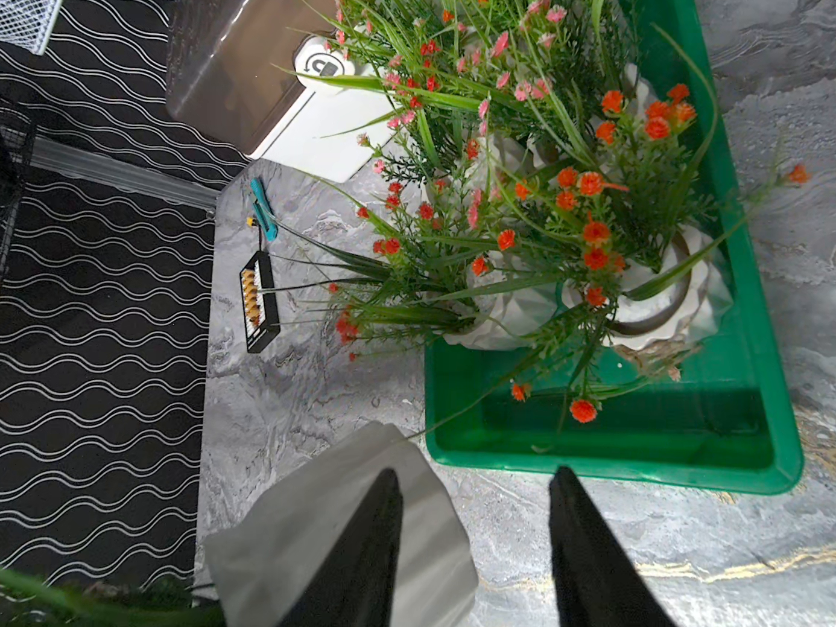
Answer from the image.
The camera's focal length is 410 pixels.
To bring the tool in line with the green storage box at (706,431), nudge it right.
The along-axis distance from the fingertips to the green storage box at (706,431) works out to 13 cm.
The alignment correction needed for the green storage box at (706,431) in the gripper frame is 15 cm right and 12 cm down.
